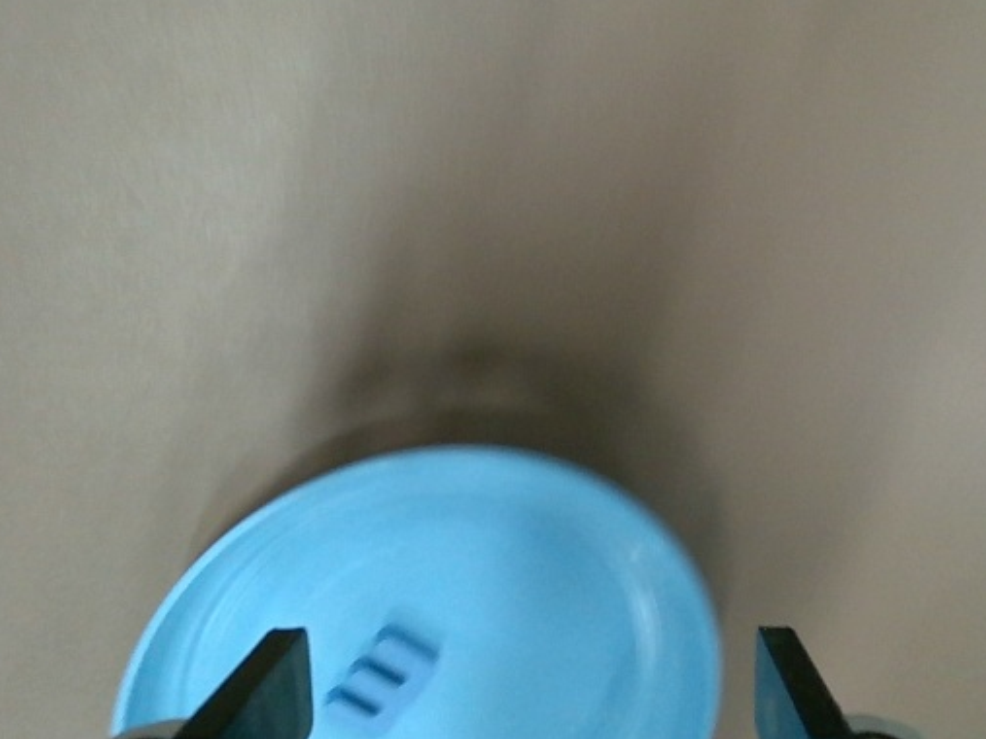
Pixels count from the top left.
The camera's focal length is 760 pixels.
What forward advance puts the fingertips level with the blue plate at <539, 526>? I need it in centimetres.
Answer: 9.7 centimetres.
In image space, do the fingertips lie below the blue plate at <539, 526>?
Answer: Yes.
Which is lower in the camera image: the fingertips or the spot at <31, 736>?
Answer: The spot at <31, 736>.
